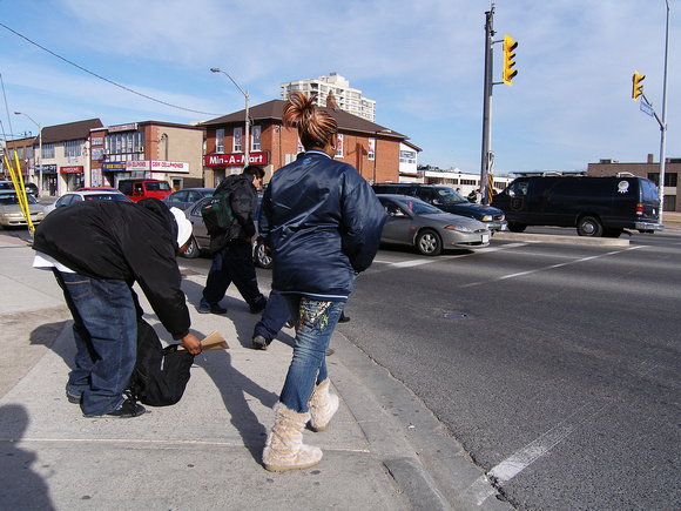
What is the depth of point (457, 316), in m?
6.816
